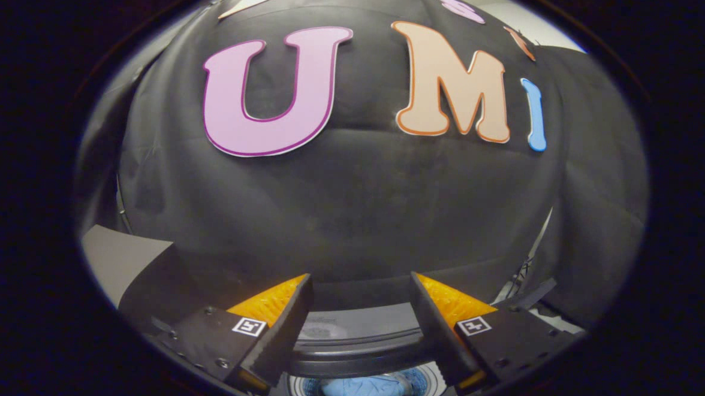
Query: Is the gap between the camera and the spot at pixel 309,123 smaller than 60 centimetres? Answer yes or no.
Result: Yes
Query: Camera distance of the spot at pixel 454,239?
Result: 36.6 centimetres
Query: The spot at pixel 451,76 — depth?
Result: 24.7 centimetres
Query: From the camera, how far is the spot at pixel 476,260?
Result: 39.7 centimetres
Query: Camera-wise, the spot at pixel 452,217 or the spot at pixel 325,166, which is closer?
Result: The spot at pixel 325,166
